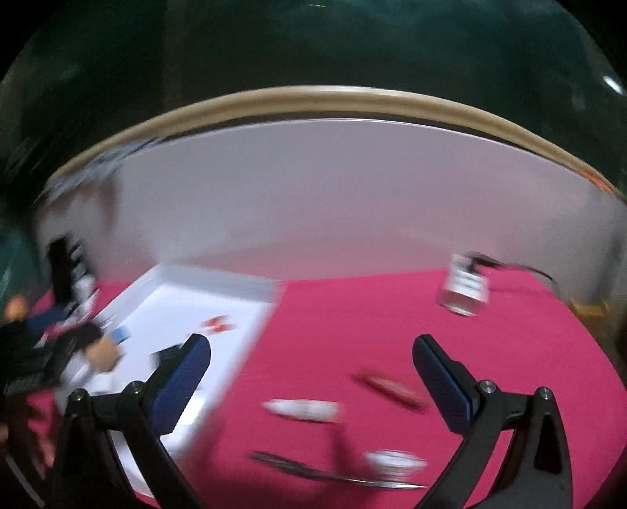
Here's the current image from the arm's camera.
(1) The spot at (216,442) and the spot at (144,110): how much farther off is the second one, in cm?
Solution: 16.5 cm behind.
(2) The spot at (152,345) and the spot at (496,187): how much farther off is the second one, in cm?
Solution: 6.3 cm behind.
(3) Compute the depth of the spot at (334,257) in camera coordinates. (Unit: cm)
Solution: 38.7 cm from the camera.
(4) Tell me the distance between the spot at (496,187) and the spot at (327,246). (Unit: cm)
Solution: It's about 34.1 cm.
